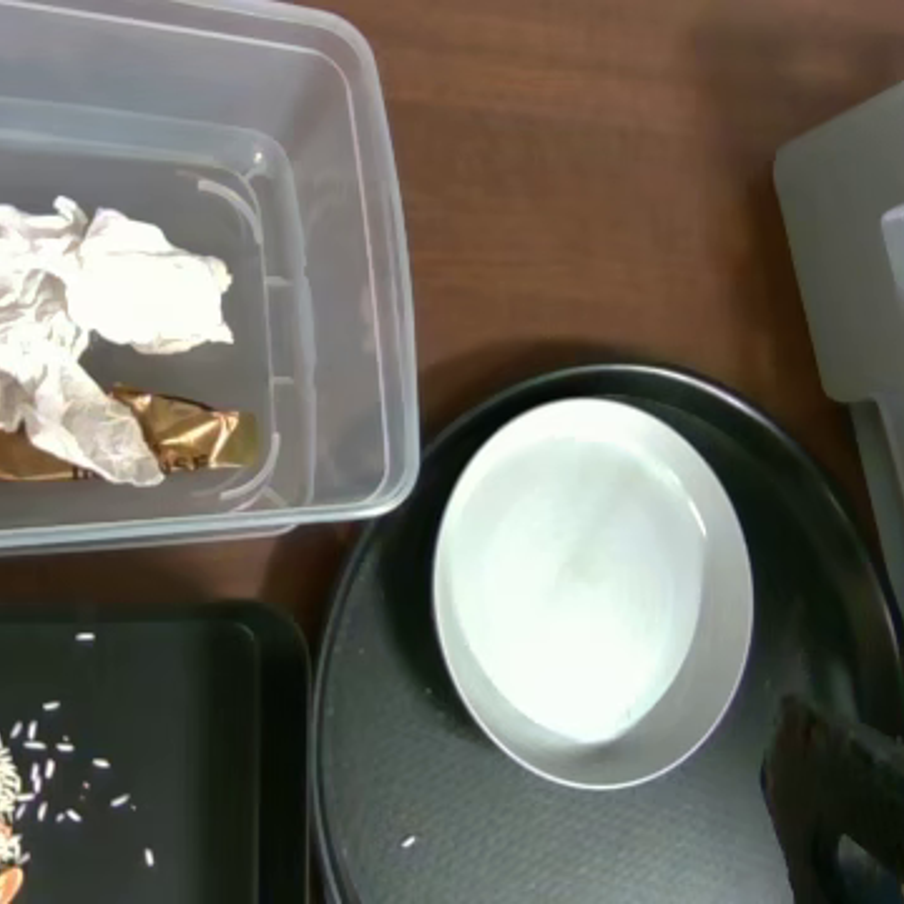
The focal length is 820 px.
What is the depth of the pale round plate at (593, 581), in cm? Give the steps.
True size ≈ 18.8 cm
Opposite edges: (593, 400), (593, 787)
Apparent size = 787 - 400 = 387 px
Depth = focal length × true size / apparent size = 820 × 18.8 / 387 = 39.8 cm
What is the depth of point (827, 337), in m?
0.50
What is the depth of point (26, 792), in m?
0.31
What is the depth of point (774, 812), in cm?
9.5
